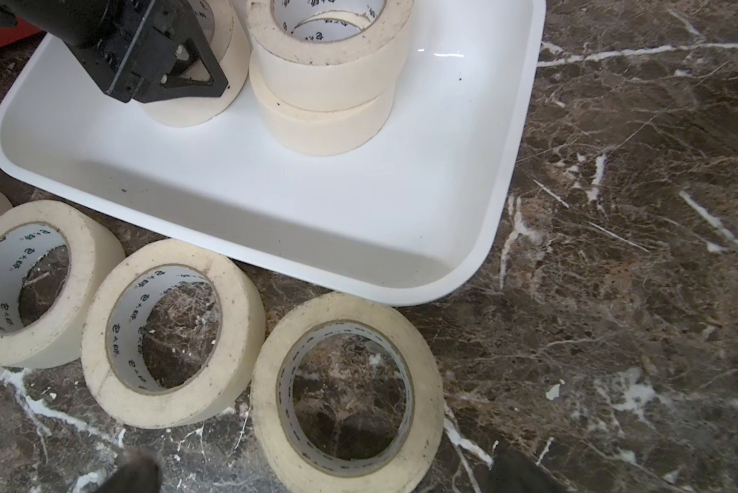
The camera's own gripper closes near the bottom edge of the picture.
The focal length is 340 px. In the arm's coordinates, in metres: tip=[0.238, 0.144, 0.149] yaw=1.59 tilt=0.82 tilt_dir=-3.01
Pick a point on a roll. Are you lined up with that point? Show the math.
Roll: pixel (344, 486)
Going straight down, the gripper lands at: (354, 435)
Offset right in the image ~ -0.004 m
Offset up in the image ~ -0.022 m
Image right, in the arm's axes = (cos(yaw), sin(yaw)) = (cos(1.59), sin(1.59)) = (-0.019, 1.000)
Image up, in the arm's axes = (-sin(yaw), cos(yaw)) = (-1.000, -0.019)
Move = offset right * image right + offset up * image up = -0.004 * (-0.019, 1.000) + (-0.022) * (-1.000, -0.019) = (0.022, -0.004) m
Goal = tip + move = (0.238, 0.144) + (0.022, -0.004) = (0.260, 0.140) m
Distance to move = sqrt(0.022**2 + (-0.004)**2) = 0.022 m
Lined up (within 0.02 m)? 0.022 >= 0.02, so no
